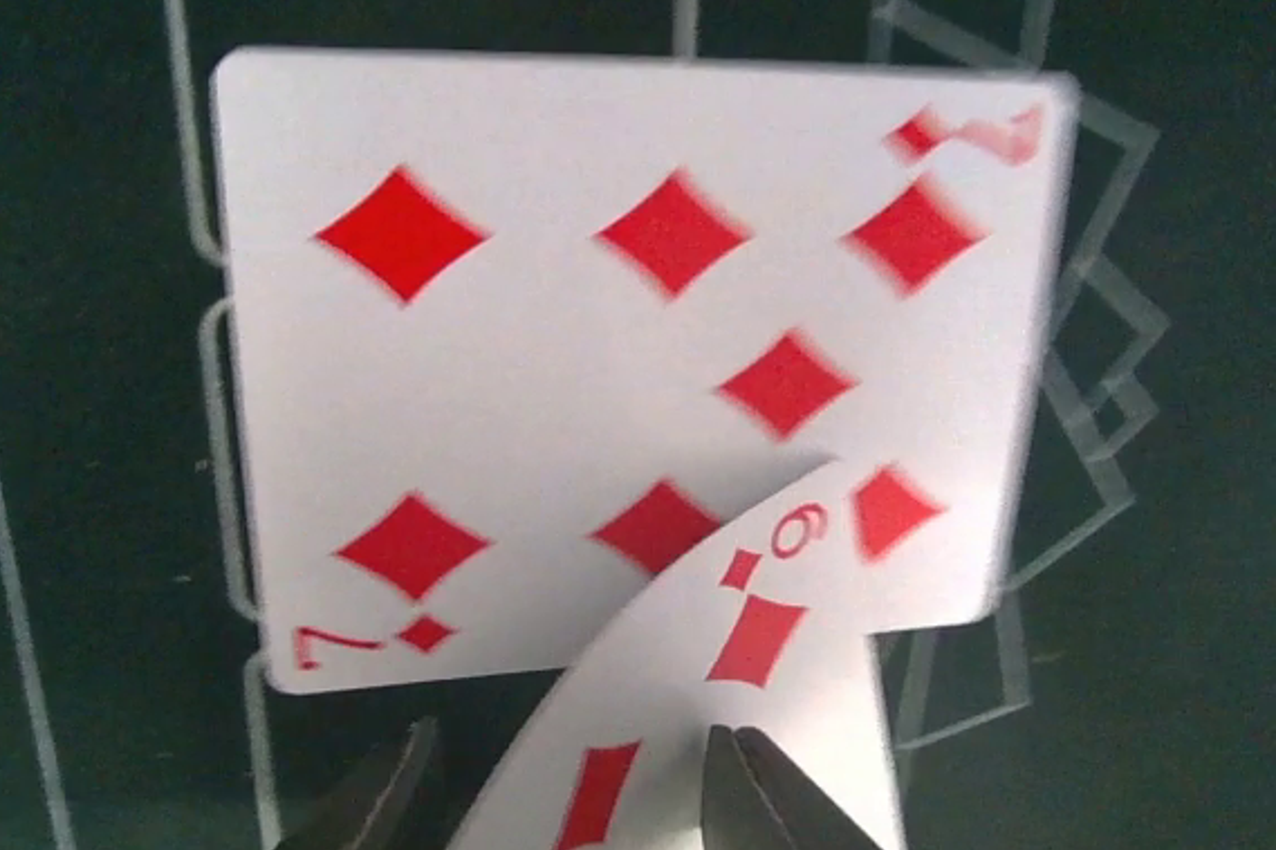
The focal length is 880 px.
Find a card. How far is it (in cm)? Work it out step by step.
Location: (566, 306)
Edges: (238, 371), (1037, 371)
Size in pixels = 1037 - 238 = 799 px
Real size ≈ 8.6 cm
Depth = focal length × real size / size in pixels = 880 × 8.6 / 799 = 9.5 cm
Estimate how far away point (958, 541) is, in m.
0.103
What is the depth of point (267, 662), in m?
0.091
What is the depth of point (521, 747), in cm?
8.4
